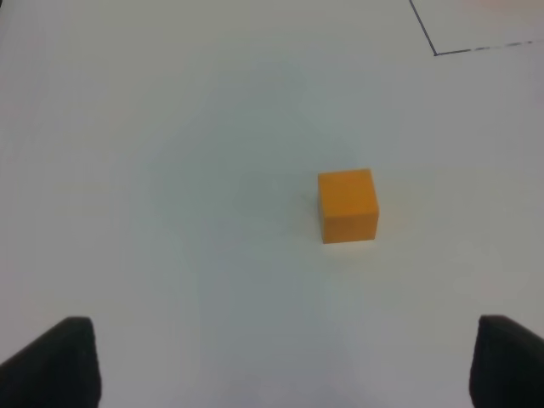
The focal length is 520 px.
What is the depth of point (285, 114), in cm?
46.7
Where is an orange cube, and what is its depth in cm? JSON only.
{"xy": [348, 201], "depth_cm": 36.4}
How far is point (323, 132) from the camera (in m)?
0.45
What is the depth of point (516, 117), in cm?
44.3
